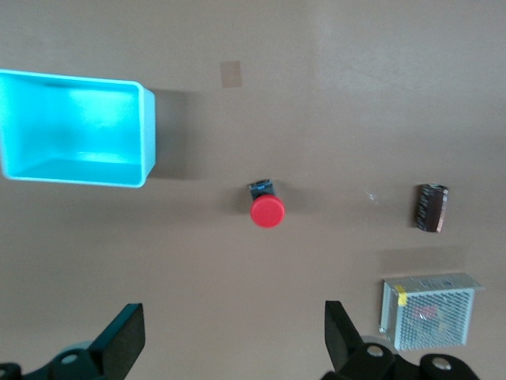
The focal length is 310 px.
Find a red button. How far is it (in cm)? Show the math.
Location: (267, 207)
Edges: (251, 211), (284, 211)
Apparent span = 284 - 251 = 33 px
Physical span: about 3.7 cm
Distance = focal length * physical span / apparent span = 310 * 3.7 / 33 = 34.8 cm
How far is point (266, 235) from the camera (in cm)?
42.9
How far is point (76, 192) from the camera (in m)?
0.40
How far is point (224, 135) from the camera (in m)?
0.39
